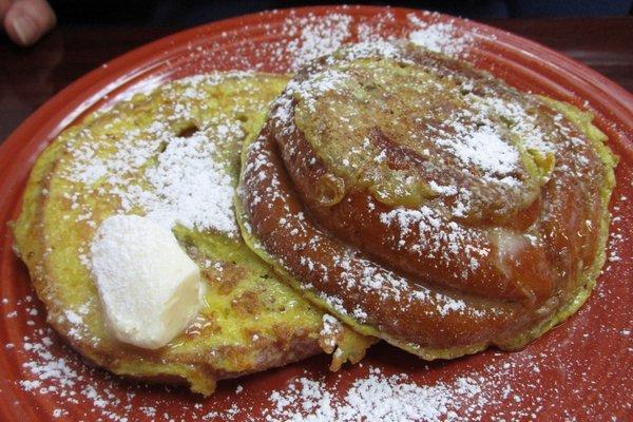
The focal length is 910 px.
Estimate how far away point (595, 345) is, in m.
0.301
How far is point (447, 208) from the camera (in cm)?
28.1
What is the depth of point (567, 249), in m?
0.294
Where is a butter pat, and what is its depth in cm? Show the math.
Pixel: (144, 281)
Edges: (116, 215), (168, 342)
Size in pixels = √((168 − 116)² + (342 − 215)²) = 137 px
Actual size ≈ 4.2 cm
Distance = focal length × actual size / size in pixels = 910 × 4.2 / 137 = 27.9 cm
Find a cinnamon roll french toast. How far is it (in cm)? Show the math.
Pixel: (429, 198)
Edges: (246, 148), (603, 249)
Size in pixels = √((603 − 246)² + (249 − 148)²) = 371 px
Actual size ≈ 12.0 cm
Distance = focal length × actual size / size in pixels = 910 × 12.0 / 371 = 29.4 cm
